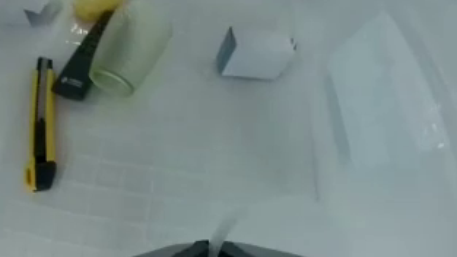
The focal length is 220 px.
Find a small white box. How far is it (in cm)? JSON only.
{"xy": [254, 51], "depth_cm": 28.6}
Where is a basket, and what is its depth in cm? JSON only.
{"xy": [165, 183], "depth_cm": 24.2}
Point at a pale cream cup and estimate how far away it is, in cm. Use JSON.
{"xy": [130, 45], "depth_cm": 23.1}
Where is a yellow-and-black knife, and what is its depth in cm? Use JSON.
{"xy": [41, 126], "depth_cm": 20.5}
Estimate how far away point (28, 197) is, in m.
0.188
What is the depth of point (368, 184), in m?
0.247
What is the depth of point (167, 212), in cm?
23.1
